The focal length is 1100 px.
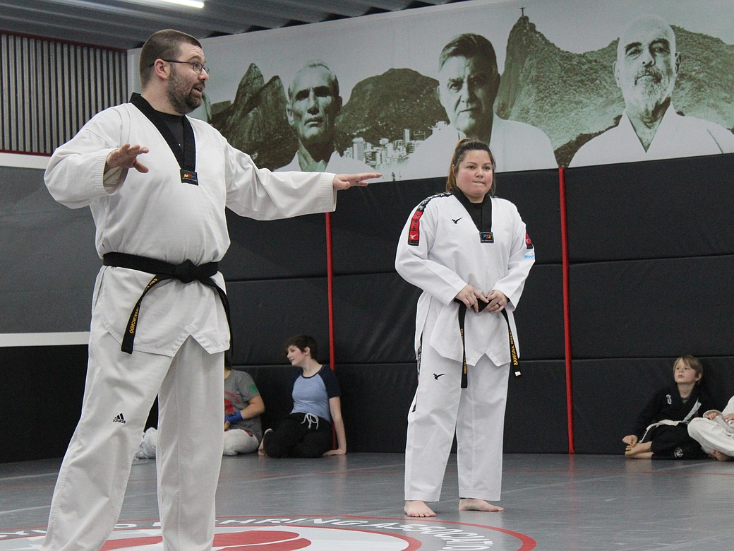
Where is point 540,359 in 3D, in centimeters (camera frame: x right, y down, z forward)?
(133, 65, 849)

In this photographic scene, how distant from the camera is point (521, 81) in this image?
8.88 meters

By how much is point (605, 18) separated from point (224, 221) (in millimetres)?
5994

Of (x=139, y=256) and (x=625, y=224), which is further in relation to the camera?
(x=625, y=224)

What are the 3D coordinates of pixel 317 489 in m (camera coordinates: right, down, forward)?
(-0.28, 1.22, 6.30)

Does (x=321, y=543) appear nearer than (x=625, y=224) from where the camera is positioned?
Yes

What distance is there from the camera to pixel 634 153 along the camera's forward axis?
8.48m

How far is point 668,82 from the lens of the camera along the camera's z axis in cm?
835

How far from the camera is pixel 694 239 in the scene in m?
7.99

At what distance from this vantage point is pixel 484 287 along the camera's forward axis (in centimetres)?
504

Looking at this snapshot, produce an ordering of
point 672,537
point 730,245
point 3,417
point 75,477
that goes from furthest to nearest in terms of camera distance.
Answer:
1. point 3,417
2. point 730,245
3. point 672,537
4. point 75,477

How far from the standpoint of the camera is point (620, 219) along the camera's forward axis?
27.0 ft

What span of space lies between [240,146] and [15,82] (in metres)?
2.05

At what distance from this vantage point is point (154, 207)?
3.17 meters

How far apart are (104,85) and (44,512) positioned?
574 centimetres

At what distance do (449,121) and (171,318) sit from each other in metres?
6.24

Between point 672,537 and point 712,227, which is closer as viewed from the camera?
point 672,537

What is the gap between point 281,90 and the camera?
9.91 meters

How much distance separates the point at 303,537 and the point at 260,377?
5308 millimetres

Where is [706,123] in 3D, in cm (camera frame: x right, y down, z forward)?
(253, -113, 821)

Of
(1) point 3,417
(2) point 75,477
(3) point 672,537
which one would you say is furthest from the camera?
(1) point 3,417

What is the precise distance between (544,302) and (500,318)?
351 cm

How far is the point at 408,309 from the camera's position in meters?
8.92
